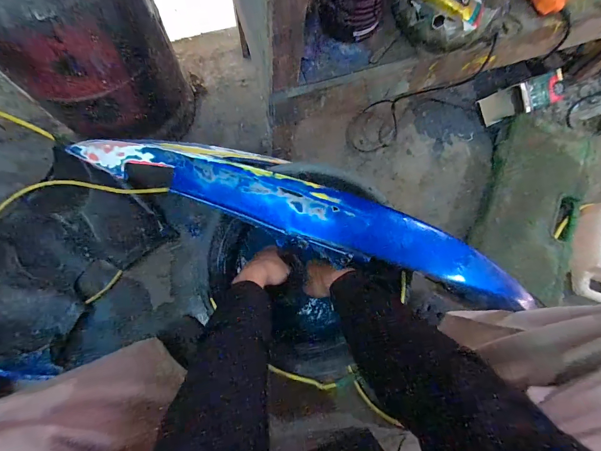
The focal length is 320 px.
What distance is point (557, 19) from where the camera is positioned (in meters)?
0.593

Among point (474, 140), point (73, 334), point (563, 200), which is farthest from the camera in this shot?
point (474, 140)

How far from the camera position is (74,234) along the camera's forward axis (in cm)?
72.6

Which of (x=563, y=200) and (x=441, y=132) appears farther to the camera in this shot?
(x=441, y=132)

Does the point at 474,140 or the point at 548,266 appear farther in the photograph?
the point at 474,140

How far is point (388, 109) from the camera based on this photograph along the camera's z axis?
85.4 cm

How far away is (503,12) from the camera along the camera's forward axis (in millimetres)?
523

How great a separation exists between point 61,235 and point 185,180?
0.394 m

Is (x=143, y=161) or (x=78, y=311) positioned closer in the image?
(x=143, y=161)

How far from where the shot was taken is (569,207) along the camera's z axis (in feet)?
2.469

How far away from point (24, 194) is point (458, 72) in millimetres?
969

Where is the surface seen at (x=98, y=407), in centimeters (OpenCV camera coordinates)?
(-25.8, 23.1, 41.2)

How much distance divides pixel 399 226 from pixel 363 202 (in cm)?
6.6

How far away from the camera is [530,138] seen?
78.2cm

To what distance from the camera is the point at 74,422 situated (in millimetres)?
379

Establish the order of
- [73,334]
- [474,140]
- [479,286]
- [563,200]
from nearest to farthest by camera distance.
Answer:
[479,286] < [73,334] < [563,200] < [474,140]

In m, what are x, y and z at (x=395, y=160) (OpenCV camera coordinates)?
(0.251, -0.171, 0.854)

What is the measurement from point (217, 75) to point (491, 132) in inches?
30.06

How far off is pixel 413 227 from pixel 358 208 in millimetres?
90

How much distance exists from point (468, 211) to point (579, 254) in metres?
0.245

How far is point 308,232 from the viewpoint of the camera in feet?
1.624

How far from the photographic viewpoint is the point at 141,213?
74.3cm

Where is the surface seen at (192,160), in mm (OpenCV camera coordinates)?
(-181, -108, 541)
